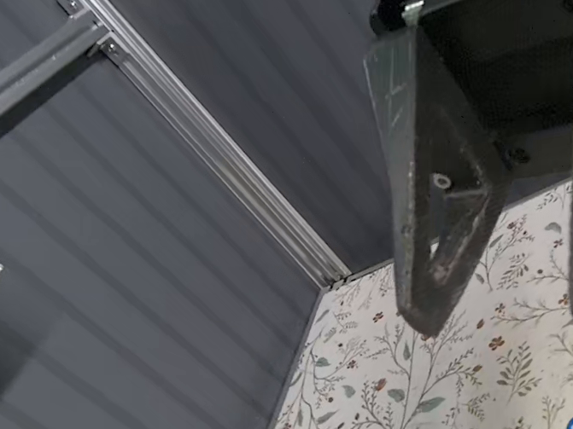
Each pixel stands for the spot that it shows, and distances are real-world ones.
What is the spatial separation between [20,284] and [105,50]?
32.0cm

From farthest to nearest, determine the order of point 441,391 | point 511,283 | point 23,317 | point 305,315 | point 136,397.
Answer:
point 305,315 > point 136,397 > point 23,317 > point 511,283 > point 441,391

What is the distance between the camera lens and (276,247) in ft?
3.015

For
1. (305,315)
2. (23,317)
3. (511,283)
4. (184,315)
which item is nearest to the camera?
(511,283)

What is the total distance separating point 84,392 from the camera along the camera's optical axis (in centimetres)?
63.5

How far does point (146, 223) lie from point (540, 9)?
67.0 cm

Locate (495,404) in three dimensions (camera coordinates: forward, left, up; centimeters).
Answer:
(48.7, -19.1, -16.3)

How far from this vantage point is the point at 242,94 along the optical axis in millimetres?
832

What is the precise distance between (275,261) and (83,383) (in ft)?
1.132

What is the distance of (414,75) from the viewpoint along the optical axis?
159 mm

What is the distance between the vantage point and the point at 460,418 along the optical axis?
50.7 centimetres

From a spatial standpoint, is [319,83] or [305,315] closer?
[319,83]

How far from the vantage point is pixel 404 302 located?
0.468 feet

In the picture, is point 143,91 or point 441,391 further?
point 143,91

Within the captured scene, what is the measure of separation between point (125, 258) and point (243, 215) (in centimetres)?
21.5

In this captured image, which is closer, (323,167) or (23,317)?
(23,317)

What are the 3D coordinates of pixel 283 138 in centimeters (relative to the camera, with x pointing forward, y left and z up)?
(85.0, -0.4, 9.7)

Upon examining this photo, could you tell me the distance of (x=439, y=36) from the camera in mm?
166

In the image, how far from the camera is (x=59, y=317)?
2.136 ft

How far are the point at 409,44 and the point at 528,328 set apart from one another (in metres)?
0.436

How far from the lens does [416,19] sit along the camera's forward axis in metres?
0.166

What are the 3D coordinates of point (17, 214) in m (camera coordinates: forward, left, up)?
(0.666, 0.266, -0.005)

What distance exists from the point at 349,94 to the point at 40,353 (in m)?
0.451
